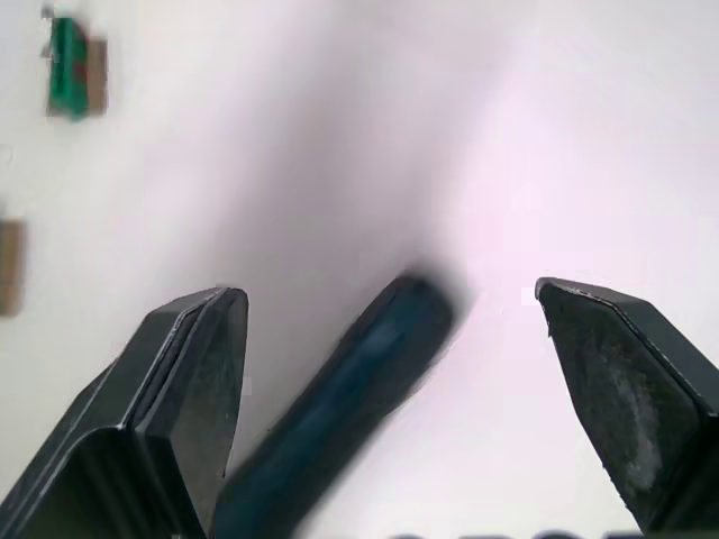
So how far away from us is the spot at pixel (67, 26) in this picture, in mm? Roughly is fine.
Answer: 212 millimeters
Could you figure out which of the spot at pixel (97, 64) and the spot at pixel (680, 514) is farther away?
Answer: The spot at pixel (97, 64)
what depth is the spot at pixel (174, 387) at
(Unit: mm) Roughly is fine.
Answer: 63 millimeters
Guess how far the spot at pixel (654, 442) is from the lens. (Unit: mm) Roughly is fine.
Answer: 65 millimeters
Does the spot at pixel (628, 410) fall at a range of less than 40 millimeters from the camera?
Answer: No
